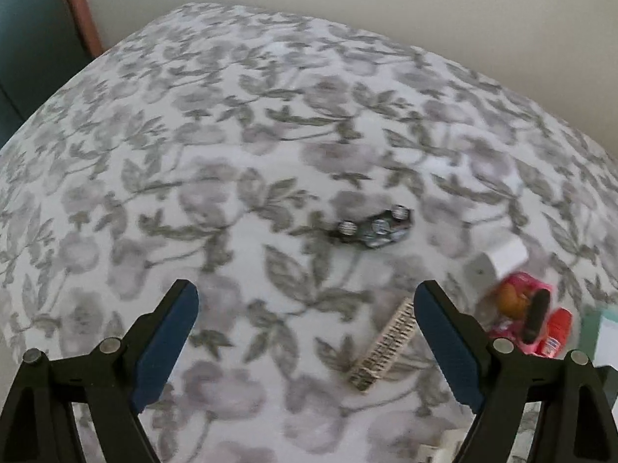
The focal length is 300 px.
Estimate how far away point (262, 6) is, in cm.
55.2
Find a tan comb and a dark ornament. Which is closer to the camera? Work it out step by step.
Tan comb: at (387, 349), depth ~ 19.4 cm
Dark ornament: at (375, 229), depth ~ 23.0 cm
Compare the depths: 19.4 < 23.0
Closer: tan comb
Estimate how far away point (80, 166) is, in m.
0.32
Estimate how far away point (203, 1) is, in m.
0.61
